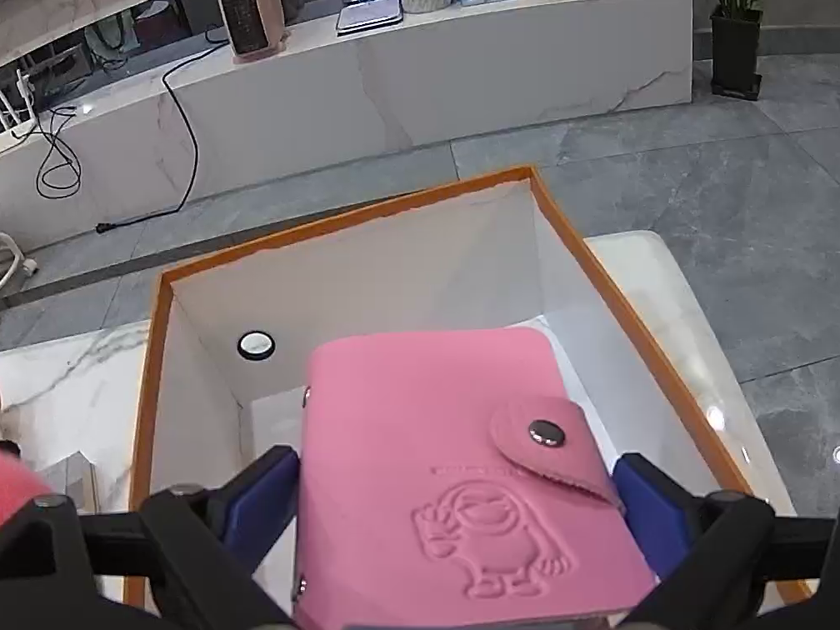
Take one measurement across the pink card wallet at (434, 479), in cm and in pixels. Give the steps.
Actual size: about 6.6 cm
Endpoints: (300, 494), (602, 462)
Size in the image = sqrt((602 - 300)^2 + (494 - 462)^2) = 304 px
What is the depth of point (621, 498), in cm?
13.1
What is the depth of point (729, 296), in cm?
95.0
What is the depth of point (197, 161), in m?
1.378
